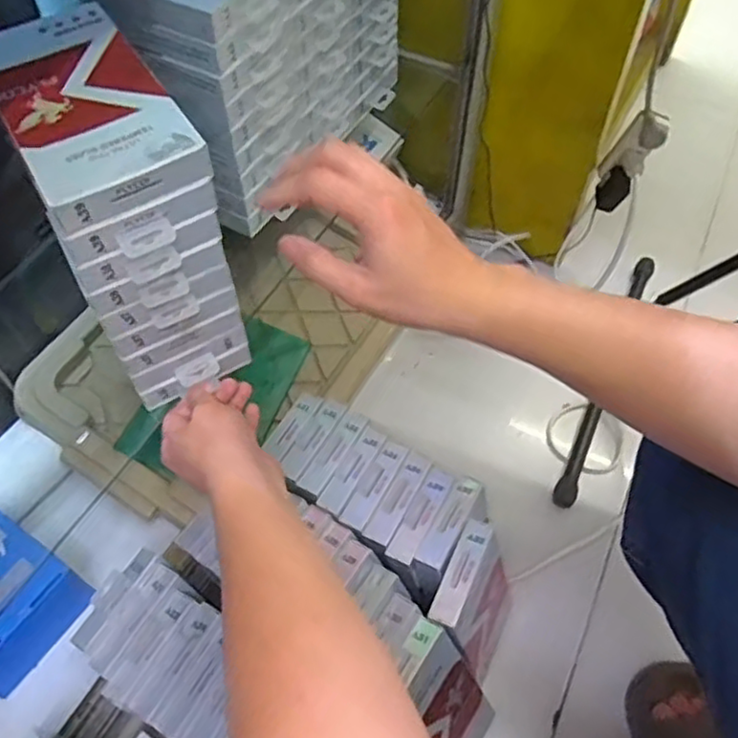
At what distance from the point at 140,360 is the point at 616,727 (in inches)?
24.96

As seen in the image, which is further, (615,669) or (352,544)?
(615,669)

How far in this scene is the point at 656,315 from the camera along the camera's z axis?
1.273 feet

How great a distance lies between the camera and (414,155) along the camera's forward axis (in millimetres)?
1017

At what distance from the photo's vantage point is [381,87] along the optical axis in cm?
79.8

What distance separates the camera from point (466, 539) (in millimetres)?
636

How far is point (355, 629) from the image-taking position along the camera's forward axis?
13.93 inches

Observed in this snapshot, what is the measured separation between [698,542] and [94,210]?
0.433 metres

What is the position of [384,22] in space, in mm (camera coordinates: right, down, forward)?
(17, -377, 726)

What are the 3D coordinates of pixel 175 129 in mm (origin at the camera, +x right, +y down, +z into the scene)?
(-123, -152, 421)

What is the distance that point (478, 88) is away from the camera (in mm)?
822

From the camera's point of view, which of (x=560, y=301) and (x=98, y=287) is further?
(x=98, y=287)

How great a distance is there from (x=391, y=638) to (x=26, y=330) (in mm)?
537

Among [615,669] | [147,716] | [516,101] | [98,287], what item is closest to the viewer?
[98,287]

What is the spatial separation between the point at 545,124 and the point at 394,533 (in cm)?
60.3

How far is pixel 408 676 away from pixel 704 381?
0.366m

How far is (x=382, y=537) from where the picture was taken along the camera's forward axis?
0.636 meters

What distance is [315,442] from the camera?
0.686m

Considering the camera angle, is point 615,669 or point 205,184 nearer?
point 205,184

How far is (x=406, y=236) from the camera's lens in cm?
39.5

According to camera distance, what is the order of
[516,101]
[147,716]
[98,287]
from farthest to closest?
[516,101]
[147,716]
[98,287]

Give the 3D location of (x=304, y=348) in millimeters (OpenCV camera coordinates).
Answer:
(-83, -26, 859)

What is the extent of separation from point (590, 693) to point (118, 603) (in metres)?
0.518
